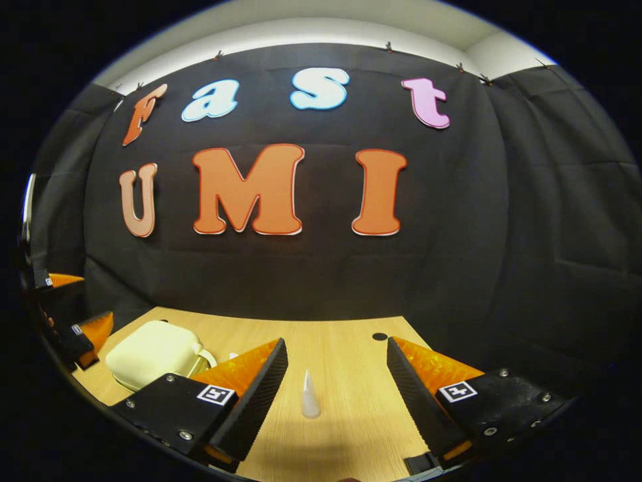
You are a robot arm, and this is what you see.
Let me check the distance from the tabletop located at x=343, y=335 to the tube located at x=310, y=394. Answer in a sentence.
From the tabletop located at x=343, y=335 to the tube located at x=310, y=394 it is 41.4 cm.
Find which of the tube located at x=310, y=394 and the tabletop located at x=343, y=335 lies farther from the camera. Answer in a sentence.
From the camera's viewpoint, the farther of the tube located at x=310, y=394 and the tabletop located at x=343, y=335 is the tabletop.
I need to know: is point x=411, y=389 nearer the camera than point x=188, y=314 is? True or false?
true
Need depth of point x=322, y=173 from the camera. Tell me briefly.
The image puts point x=322, y=173 at a depth of 63.2 cm.
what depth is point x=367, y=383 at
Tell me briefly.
The range from the camera to point x=367, y=383 is 41.7 cm.
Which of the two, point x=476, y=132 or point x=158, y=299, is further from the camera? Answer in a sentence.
Between point x=476, y=132 and point x=158, y=299, the more distant from the lens is point x=158, y=299.
